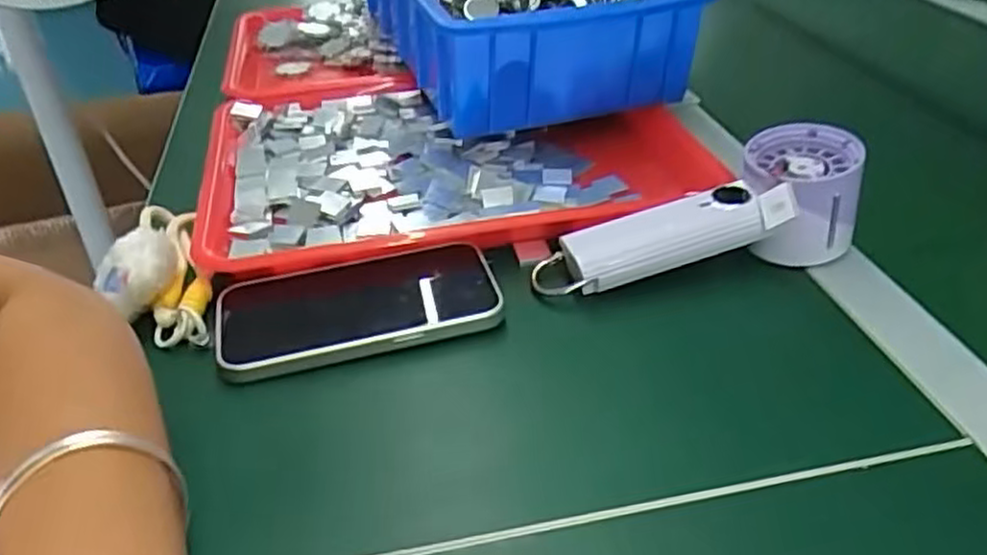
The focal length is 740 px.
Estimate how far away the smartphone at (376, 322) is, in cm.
40.3
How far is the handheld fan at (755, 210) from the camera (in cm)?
43.2
